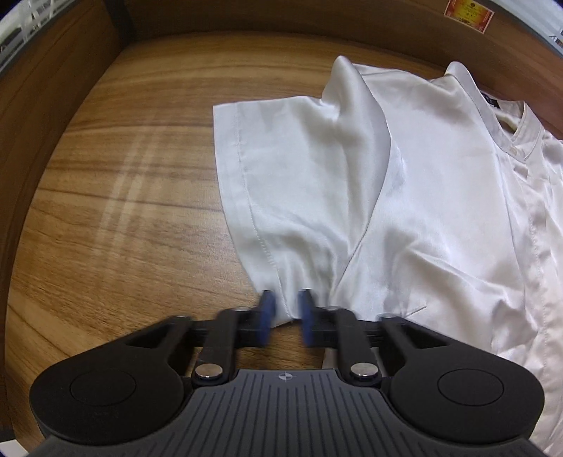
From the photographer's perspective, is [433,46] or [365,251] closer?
[365,251]

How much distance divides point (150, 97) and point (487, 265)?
331 mm

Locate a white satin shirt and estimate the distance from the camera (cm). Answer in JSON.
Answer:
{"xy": [439, 196], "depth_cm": 16.5}

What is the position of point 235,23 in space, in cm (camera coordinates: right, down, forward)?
(-6.2, -26.1, 23.6)

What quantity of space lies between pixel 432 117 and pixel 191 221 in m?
0.22

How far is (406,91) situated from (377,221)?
0.14m

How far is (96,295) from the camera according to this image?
0.509ft

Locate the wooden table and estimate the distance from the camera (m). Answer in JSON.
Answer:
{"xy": [123, 218], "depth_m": 0.171}

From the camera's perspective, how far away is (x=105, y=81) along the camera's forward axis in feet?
0.73

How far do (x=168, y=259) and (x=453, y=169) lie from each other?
0.23m

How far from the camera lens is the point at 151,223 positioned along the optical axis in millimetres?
171

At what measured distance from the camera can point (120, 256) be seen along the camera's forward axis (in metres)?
0.16

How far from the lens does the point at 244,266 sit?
0.528 ft

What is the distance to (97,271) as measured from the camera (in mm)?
160

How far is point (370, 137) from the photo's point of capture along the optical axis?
0.16 m

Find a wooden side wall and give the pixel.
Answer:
(42, 105)

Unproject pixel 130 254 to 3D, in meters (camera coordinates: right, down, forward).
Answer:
(-0.112, 0.013, 0.164)

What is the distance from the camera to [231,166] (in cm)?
18.2

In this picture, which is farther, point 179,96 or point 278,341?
point 179,96
